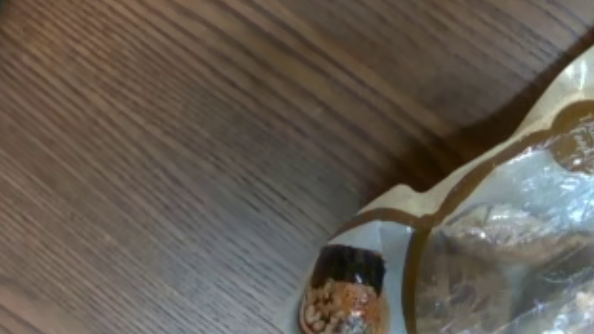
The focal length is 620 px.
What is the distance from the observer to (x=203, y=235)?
9.86 inches

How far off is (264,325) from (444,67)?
0.406ft

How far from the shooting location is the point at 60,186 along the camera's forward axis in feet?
0.861

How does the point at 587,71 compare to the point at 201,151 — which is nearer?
the point at 587,71

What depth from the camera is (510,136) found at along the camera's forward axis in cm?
21.2

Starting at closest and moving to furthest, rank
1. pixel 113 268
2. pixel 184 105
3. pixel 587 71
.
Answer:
pixel 587 71
pixel 184 105
pixel 113 268

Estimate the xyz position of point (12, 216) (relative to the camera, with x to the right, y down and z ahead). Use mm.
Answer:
(-121, 21, 272)

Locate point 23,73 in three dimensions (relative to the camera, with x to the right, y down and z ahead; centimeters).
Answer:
(-10.9, -3.8, 25.6)

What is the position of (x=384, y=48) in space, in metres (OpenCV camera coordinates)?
(0.031, -0.042, 0.217)

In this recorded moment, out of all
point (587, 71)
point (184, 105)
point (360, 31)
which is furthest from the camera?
point (184, 105)

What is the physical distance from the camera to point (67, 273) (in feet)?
0.888

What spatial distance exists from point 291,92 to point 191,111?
4.0 centimetres

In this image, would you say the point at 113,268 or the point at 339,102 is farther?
the point at 113,268

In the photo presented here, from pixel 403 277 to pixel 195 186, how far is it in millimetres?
92

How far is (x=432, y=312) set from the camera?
20.1cm

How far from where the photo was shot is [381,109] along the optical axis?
8.74 inches

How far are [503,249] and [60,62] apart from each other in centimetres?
18.2

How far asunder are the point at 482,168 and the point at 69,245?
0.570ft

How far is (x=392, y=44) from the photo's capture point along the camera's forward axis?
21.6 cm

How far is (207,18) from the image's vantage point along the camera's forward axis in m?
0.231

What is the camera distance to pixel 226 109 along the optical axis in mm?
237

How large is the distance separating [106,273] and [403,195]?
13.6 cm

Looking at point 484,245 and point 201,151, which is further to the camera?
point 201,151
